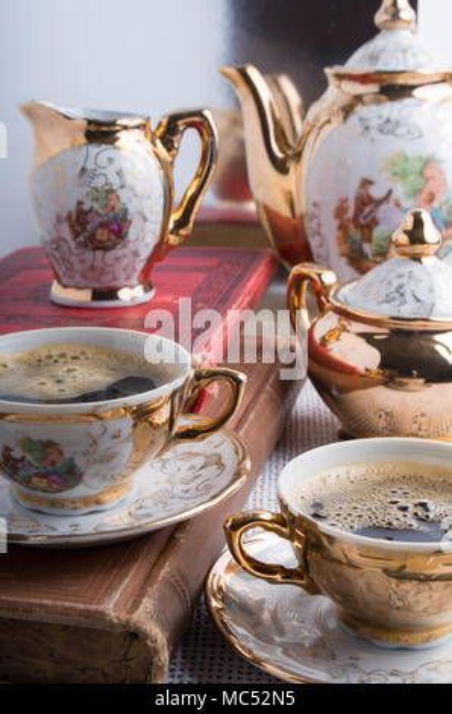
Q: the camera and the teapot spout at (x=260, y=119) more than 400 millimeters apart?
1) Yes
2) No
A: 1
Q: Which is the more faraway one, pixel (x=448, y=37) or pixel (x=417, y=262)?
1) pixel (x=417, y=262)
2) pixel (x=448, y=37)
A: 2
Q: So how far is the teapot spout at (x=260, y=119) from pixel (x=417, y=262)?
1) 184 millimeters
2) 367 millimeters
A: 1
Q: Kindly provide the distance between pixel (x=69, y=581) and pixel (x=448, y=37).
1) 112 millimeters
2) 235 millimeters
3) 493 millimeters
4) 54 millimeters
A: 3
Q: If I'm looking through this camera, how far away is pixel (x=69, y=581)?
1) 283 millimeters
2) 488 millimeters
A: 2
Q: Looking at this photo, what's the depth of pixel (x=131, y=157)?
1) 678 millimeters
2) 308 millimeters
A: 1
